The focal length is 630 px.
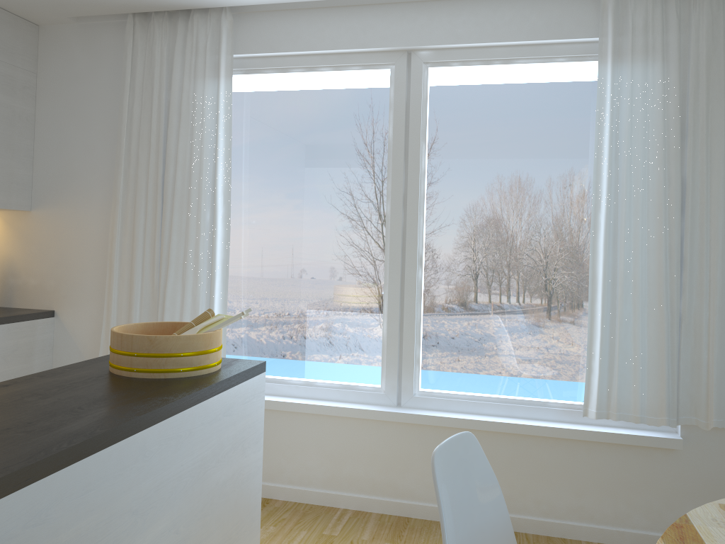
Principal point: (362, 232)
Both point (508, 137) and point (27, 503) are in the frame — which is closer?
point (27, 503)

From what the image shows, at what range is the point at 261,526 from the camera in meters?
3.09

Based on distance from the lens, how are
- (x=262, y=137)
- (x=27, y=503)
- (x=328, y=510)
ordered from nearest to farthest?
(x=27, y=503)
(x=328, y=510)
(x=262, y=137)

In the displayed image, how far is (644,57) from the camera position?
2.97 metres

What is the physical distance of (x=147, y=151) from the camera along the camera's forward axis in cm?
362

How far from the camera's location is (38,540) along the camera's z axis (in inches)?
49.2

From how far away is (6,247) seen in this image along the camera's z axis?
12.8 feet

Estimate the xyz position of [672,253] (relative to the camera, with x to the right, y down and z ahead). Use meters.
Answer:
(1.43, 0.10, 2.89)

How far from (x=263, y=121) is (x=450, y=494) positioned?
2.54m

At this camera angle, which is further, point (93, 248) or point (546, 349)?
point (93, 248)

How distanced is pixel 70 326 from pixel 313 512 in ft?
5.97

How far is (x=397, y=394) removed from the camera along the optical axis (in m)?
3.37

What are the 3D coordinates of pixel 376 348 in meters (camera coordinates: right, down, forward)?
(0.08, 0.64, 3.42)

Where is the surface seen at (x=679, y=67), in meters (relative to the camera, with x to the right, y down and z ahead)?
(1.49, -0.77, 2.94)

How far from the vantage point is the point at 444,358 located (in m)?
3.33

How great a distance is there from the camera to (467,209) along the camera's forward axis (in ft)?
10.9

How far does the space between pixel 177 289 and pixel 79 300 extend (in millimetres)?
723

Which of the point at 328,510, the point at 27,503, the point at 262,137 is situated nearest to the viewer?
the point at 27,503

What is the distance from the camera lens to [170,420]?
172 centimetres

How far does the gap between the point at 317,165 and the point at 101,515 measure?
2354 millimetres

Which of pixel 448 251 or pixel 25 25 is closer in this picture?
pixel 448 251

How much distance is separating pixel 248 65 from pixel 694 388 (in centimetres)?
285

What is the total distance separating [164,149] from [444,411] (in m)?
2.13
